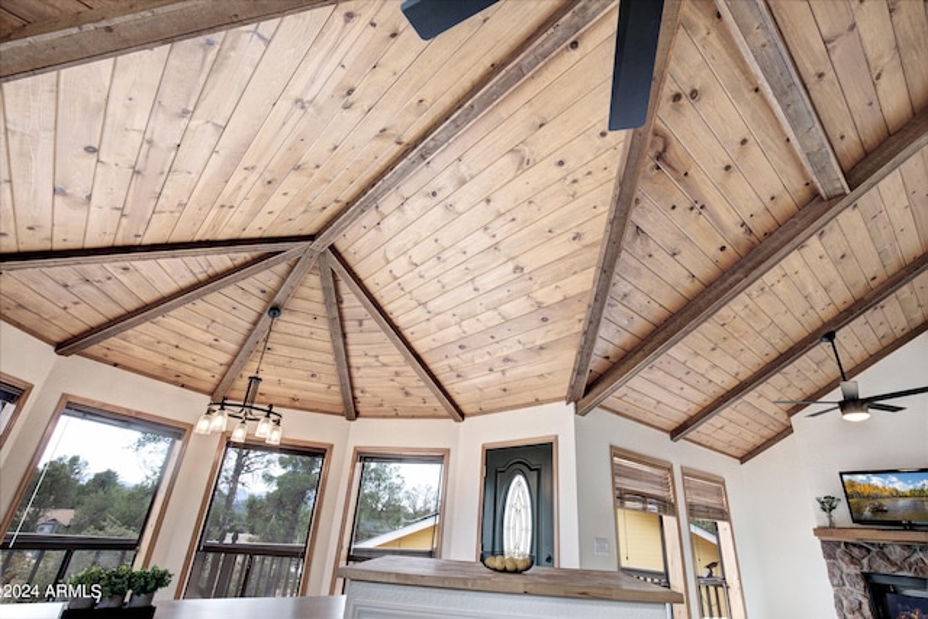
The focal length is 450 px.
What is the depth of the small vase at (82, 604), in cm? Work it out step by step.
Endpoints: (67, 604), (95, 603)
True size ≈ 10.5 cm
Size in pixels = √((95 − 67)² + (604 − 603)²) = 28 px
Distance = focal length × true size / size in pixels = 450 × 10.5 / 28 = 168.8 cm
